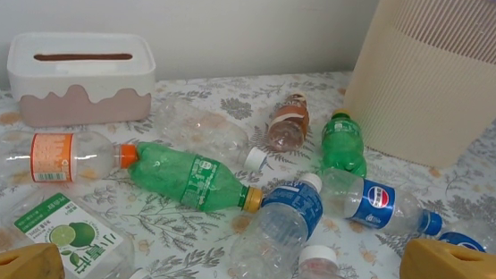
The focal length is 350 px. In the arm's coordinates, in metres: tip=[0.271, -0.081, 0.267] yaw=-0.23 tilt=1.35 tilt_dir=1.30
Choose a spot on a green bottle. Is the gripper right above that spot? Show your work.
Green bottle: pixel (193, 179)
Going straight down, the gripper lands: below the picture
Offset right in the picture ≈ -0.004 m
Offset up in the picture ≈ 0.229 m
Picture right, in the arm's axes = (cos(yaw), sin(yaw)) = (cos(-0.23), sin(-0.23)) = (0.974, -0.228)
Picture up, in the arm's axes = (-sin(yaw), cos(yaw)) = (0.228, 0.974)
Move = offset right · picture right + offset up · picture up = -0.004 · (0.974, -0.228) + 0.229 · (0.228, 0.974) = (0.048, 0.224) m
New position = tip + move = (0.271, -0.081) + (0.048, 0.224) = (0.319, 0.143) m
Distance to move = √(0.048² + 0.224²) = 0.229 m
Lined up (within 0.02 m)? 0.229 ≥ 0.02, so no
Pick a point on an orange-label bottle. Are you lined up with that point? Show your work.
Orange-label bottle: pixel (50, 147)
Going straight down, the gripper lands: below the picture
Offset right in the picture ≈ -0.167 m
Offset up in the picture ≈ 0.241 m
Picture right, in the arm's axes = (cos(yaw), sin(yaw)) = (cos(-0.23), sin(-0.23)) = (0.974, -0.228)
Picture up, in the arm's axes = (-sin(yaw), cos(yaw)) = (0.228, 0.974)
Move = offset right · picture right + offset up · picture up = -0.167 · (0.974, -0.228) + 0.241 · (0.228, 0.974) = (-0.108, 0.273) m
New position = tip + move = (0.271, -0.081) + (-0.108, 0.273) = (0.163, 0.192) m
Distance to move = √((-0.108)² + 0.273²) = 0.294 m
Lined up (within 0.02 m)? 0.294 ≥ 0.02, so no
